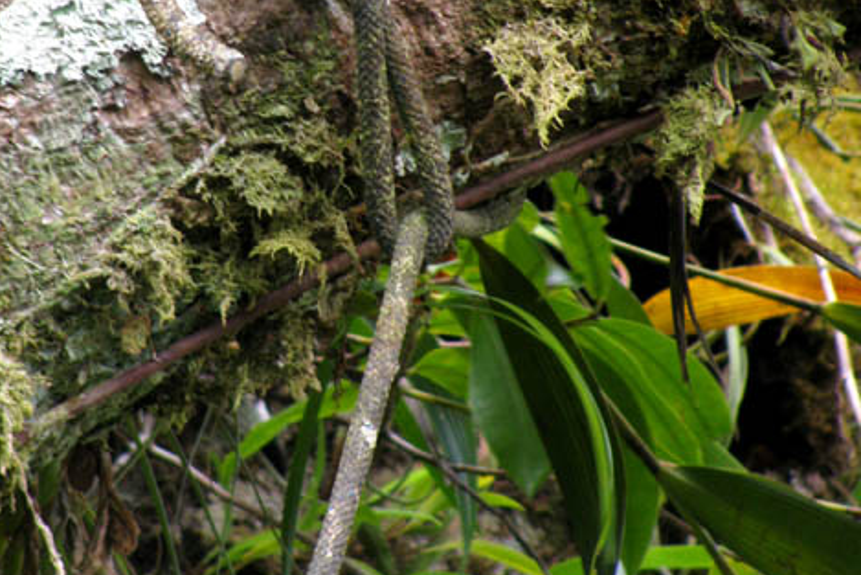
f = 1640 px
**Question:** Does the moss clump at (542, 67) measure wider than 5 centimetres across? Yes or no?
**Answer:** No

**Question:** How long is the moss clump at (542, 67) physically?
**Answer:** Tip to tip, the moss clump at (542, 67) measures about 4.6 centimetres.

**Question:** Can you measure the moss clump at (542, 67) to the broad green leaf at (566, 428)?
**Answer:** The 3D distance between the moss clump at (542, 67) and the broad green leaf at (566, 428) comes to 16.8 centimetres.

